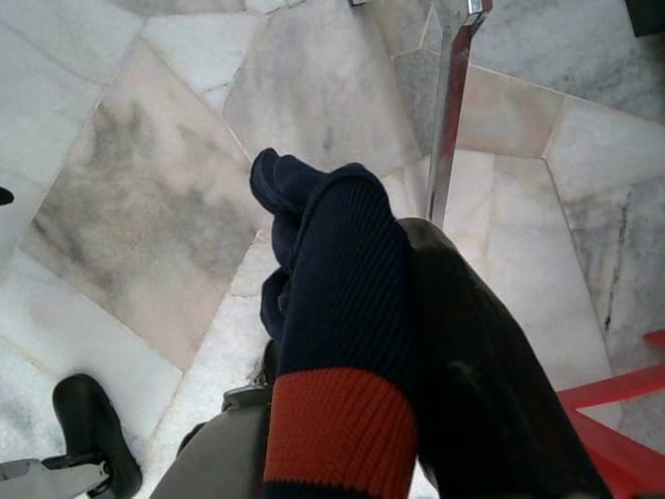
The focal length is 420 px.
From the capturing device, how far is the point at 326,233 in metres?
0.07

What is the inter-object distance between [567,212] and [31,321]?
855 mm

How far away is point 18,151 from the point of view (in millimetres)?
637

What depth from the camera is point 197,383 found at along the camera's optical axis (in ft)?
2.05

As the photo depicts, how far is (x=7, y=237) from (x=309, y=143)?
479 mm

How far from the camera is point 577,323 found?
675 mm

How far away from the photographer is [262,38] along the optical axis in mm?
667

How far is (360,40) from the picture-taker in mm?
674

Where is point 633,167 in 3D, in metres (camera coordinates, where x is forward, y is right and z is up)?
(0.696, 0.498, 0.127)

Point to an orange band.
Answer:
[341, 428]

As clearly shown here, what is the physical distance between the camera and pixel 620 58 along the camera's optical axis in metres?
0.71

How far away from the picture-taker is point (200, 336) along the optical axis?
2.068 feet

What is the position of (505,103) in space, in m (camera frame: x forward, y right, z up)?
(0.687, 0.281, 0.232)

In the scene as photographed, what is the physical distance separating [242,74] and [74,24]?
278 mm

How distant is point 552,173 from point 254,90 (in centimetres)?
50.3
